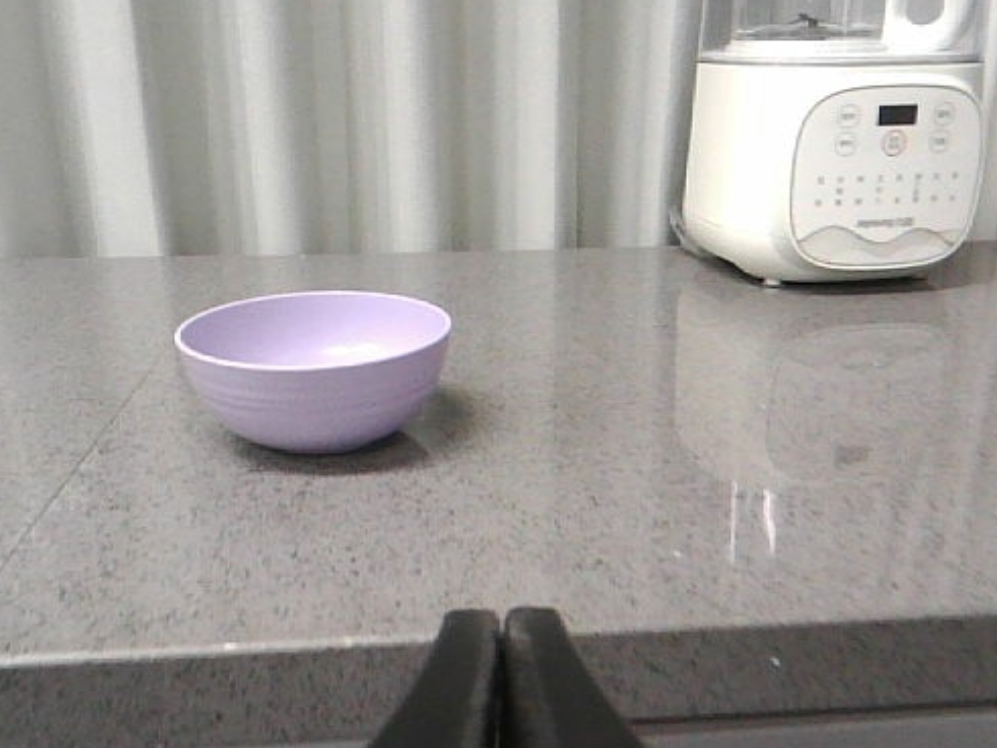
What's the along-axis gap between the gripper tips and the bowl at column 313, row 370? 0.316 m
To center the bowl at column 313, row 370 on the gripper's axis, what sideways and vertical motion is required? 0.079 m left, 0.062 m down
